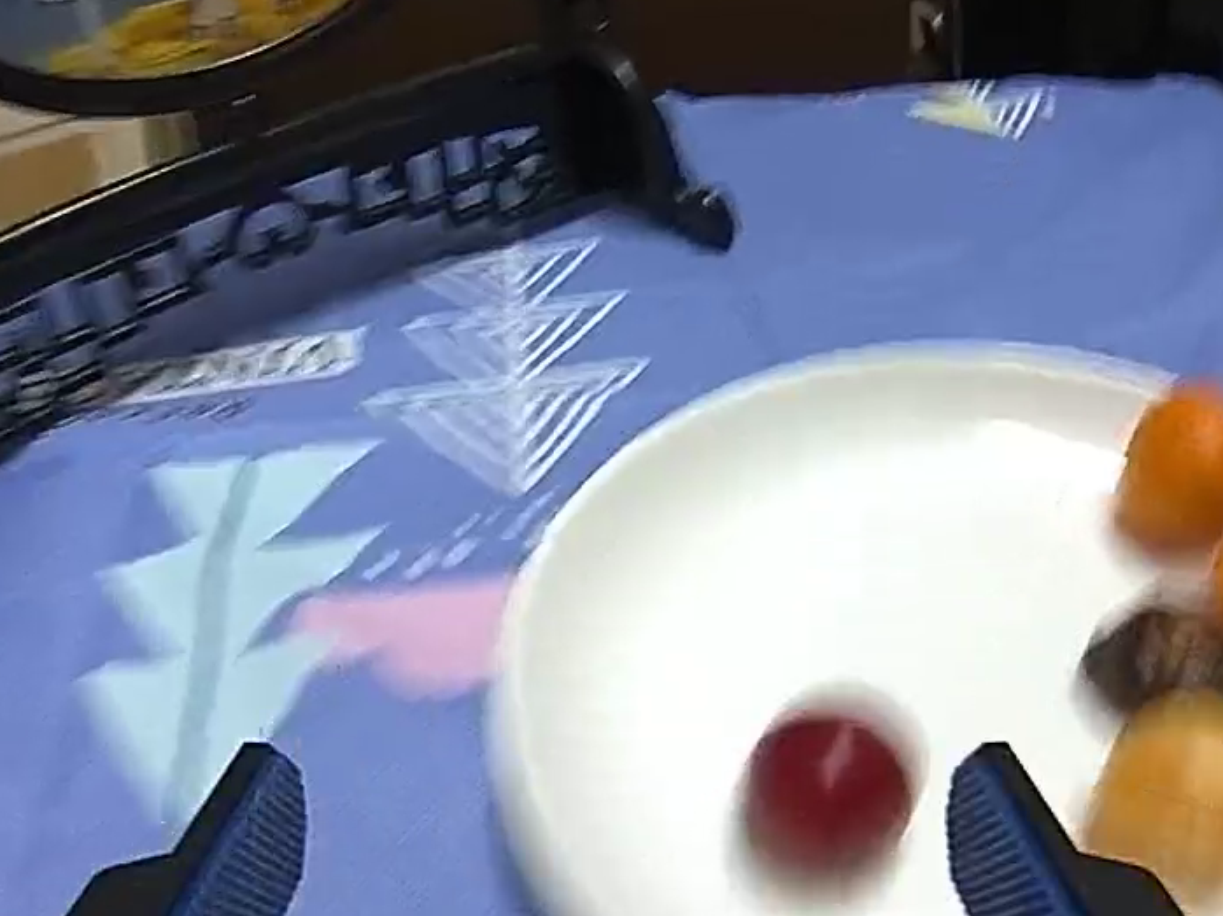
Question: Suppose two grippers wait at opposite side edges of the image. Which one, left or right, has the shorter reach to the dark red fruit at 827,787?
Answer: right

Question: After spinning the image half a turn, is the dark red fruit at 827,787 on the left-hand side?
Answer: yes

